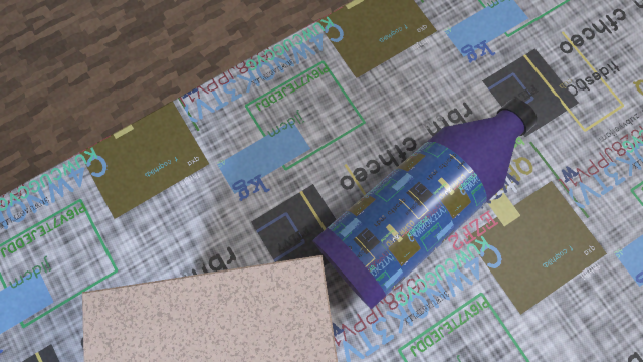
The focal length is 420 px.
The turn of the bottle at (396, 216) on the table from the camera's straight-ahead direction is 47°.
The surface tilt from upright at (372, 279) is 62°.
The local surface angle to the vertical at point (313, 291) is 90°.
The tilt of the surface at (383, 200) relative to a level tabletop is 38°.
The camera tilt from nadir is 13°.
